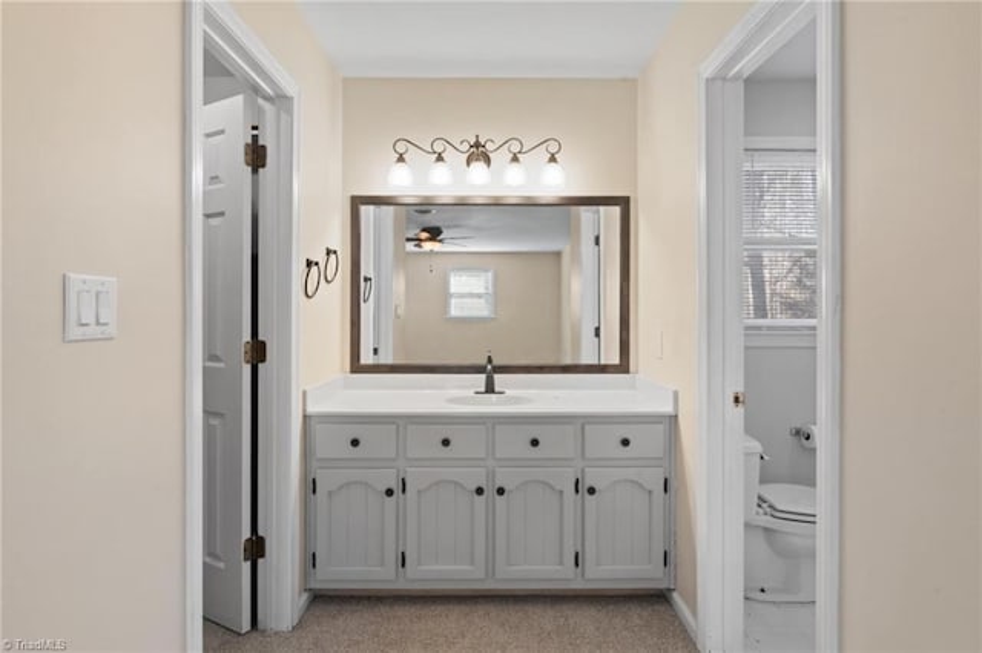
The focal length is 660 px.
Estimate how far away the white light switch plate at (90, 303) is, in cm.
115.6
